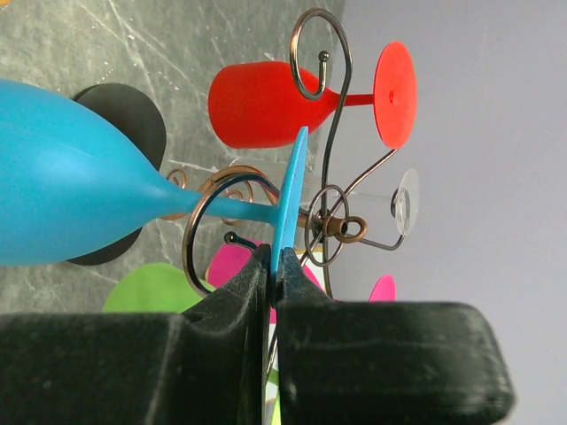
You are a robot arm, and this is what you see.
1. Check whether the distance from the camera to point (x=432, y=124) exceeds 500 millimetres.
yes
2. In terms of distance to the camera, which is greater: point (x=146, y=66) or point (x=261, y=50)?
point (x=261, y=50)
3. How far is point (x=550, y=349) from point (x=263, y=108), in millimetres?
549 millimetres
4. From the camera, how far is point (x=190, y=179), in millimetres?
528 millimetres
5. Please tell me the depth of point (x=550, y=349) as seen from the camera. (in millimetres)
513 millimetres
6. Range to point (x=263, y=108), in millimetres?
296 millimetres
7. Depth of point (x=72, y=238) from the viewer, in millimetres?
140 millimetres
